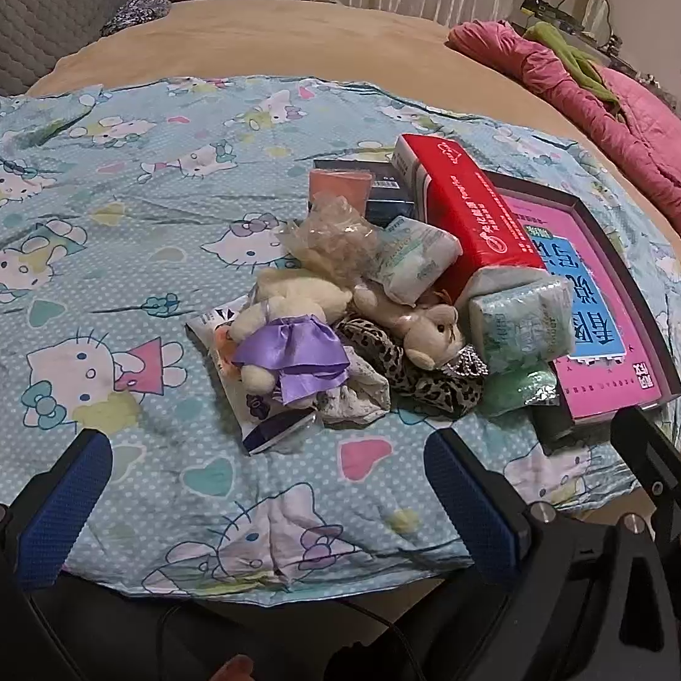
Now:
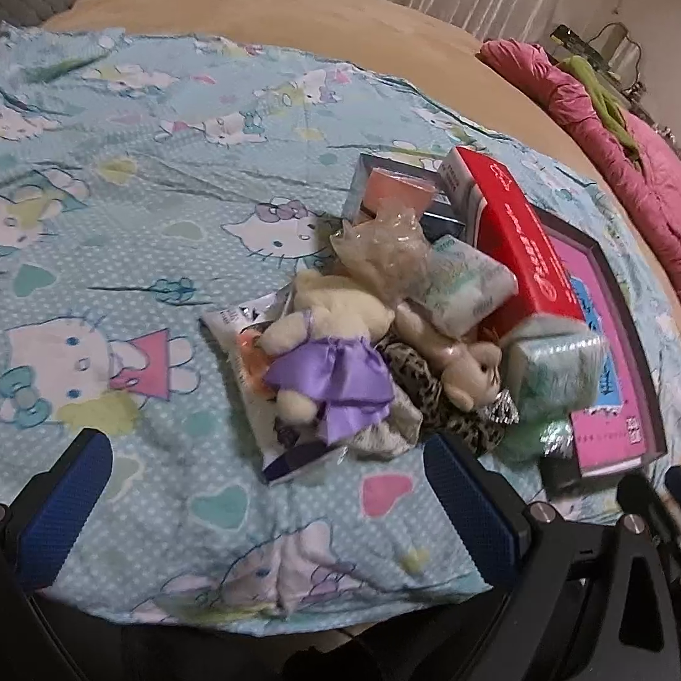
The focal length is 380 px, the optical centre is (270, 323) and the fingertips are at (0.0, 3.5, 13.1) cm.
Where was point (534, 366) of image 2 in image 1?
[490, 317]
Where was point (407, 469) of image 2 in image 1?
[384, 434]
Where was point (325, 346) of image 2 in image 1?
[278, 326]
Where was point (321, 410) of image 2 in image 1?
[277, 378]
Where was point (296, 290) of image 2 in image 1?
[258, 286]
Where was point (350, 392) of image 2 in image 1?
[301, 359]
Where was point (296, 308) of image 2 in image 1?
[257, 300]
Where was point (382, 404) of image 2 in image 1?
[337, 369]
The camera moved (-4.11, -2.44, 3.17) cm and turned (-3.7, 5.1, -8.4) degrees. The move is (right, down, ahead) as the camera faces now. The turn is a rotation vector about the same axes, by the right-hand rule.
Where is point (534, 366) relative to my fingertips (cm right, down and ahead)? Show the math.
In image 1: (490, 317)
Lens distortion: too large to triangulate
Depth ≈ 18.8 cm
Right of the camera ≈ 15.9 cm
Down from the camera ≈ 2.6 cm
From the fingertips = (right, down, depth) - fingertips = (15.9, 2.6, 18.8) - (0.0, 3.5, 13.1) = (15.9, -0.9, 5.7) cm
Between the fingers? no
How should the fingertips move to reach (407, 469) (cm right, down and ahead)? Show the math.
In image 1: (384, 434)
Lens distortion: too large to triangulate
Depth ≈ 21.0 cm
Right of the camera ≈ 8.4 cm
Down from the camera ≈ 9.0 cm
From the fingertips = (right, down, depth) - fingertips = (8.4, 9.0, 21.0) - (0.0, 3.5, 13.1) = (8.4, 5.5, 7.9) cm
Between the fingers? no
